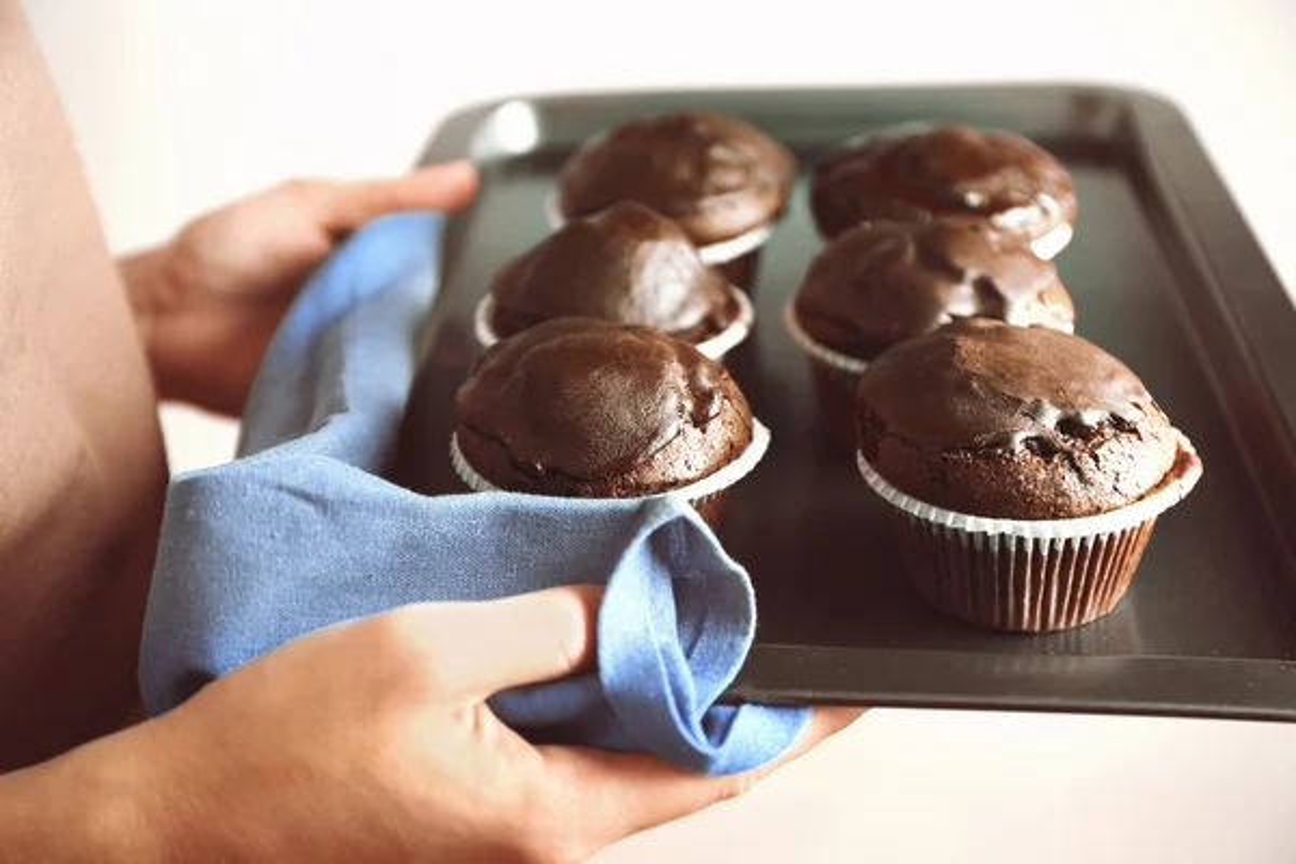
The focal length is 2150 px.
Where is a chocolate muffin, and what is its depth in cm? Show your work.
Position in the image: (1018, 471)
Edges: (871, 363), (1139, 558)
Size in the image = √((1139 - 871)² + (558 - 363)²) = 331 px
Actual size ≈ 7.7 cm
Depth = focal length · actual size / size in the image = 2150 · 7.7 / 331 = 50.0 cm
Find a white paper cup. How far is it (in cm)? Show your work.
Position in the image: (1029, 554)
Edges: (908, 567), (1145, 545)
Size in the image = √((1145 - 908)² + (567 - 545)²) = 238 px
Actual size ≈ 5.6 cm
Depth = focal length · actual size / size in the image = 2150 · 5.6 / 238 = 50.6 cm
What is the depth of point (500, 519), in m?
0.482
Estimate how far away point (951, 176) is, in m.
0.638
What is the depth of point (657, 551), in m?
0.474
